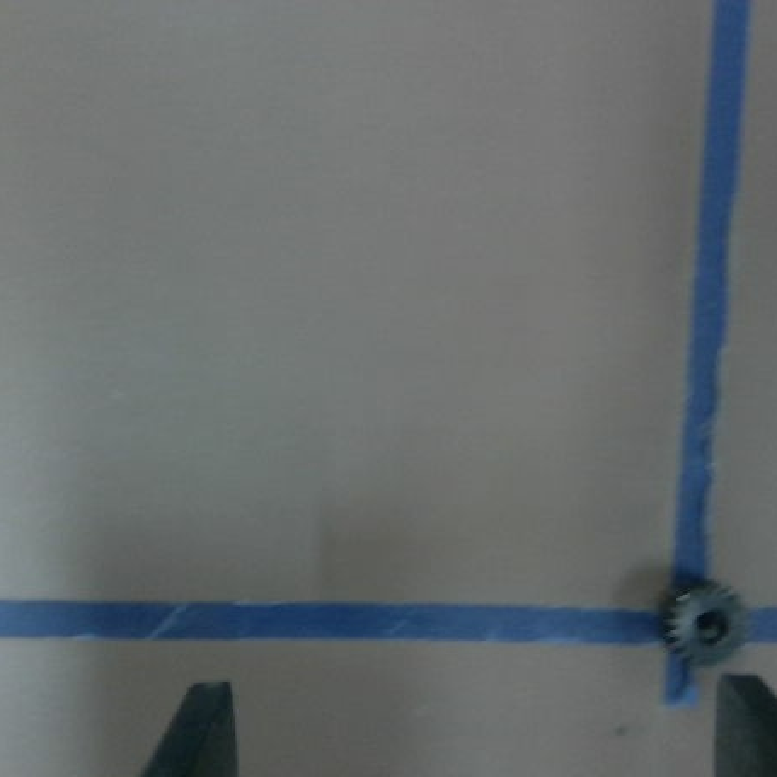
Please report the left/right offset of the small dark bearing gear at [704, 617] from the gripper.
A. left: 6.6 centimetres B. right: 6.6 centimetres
B.
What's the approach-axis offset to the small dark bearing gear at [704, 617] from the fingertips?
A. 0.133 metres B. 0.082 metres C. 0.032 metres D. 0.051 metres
D.
